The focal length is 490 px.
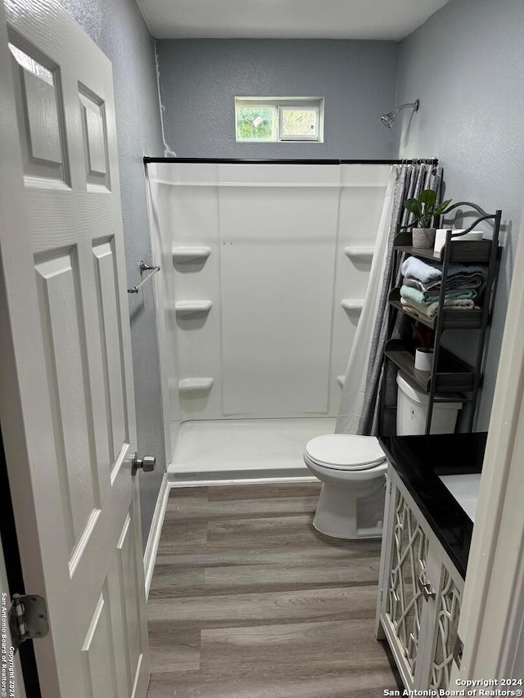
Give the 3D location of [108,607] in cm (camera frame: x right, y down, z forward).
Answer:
(-36, 60, 115)

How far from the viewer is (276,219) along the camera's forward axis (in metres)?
3.24

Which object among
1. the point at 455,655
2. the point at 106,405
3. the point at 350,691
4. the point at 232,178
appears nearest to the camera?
the point at 455,655

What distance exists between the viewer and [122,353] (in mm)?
1283

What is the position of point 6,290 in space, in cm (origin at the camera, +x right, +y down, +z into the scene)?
(-33, -7, 63)

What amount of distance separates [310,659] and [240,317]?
2.13 m

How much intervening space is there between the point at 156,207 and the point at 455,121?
1525mm

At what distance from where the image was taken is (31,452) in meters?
0.69

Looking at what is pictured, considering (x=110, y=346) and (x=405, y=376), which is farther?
(x=405, y=376)

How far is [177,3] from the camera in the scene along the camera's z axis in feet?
7.59

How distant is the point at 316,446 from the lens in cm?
245

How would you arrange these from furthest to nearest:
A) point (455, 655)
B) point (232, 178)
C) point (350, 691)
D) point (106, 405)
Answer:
point (232, 178)
point (350, 691)
point (106, 405)
point (455, 655)

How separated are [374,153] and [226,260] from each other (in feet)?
3.86

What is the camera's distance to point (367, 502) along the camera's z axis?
248cm

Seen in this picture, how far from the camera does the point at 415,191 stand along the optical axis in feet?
7.95

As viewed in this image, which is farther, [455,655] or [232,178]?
[232,178]

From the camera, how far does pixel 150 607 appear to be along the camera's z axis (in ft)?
6.67

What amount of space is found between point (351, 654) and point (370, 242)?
7.88 feet

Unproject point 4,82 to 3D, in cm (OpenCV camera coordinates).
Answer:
(-32, -33, 61)

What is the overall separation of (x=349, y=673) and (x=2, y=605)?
1509mm

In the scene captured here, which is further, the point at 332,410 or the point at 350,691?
the point at 332,410

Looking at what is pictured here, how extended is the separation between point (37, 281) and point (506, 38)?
187cm

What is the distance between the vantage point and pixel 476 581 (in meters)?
0.73
